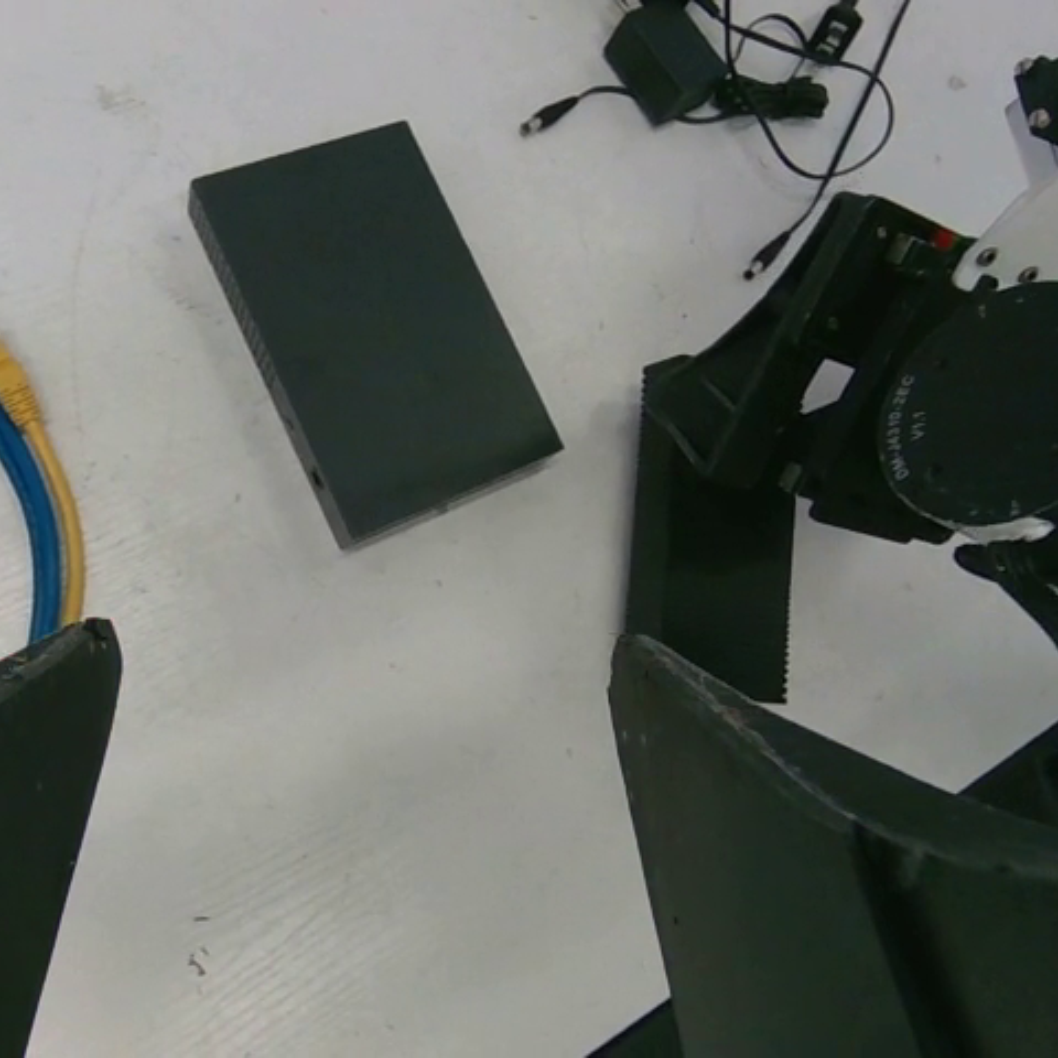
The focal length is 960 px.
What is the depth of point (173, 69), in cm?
41.5
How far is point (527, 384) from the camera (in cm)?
40.0
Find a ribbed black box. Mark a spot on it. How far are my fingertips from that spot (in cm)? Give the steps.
Where the fingertips would meet: pixel (358, 649), depth: about 14.9 cm
Ribbed black box: pixel (400, 384), depth: about 38.6 cm
Ahead = object depth - fingertip depth = 38.6 - 14.9 = 23.7 cm
Right of the fingertips: about 0.9 cm
Down from the fingertips: about -8.0 cm
Total distance = sqrt(ahead^2 + right^2 + down^2) = sqrt(23.7^2 + 0.9^2 + (-8.0)^2) = 25.0 cm
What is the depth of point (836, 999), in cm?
7.3
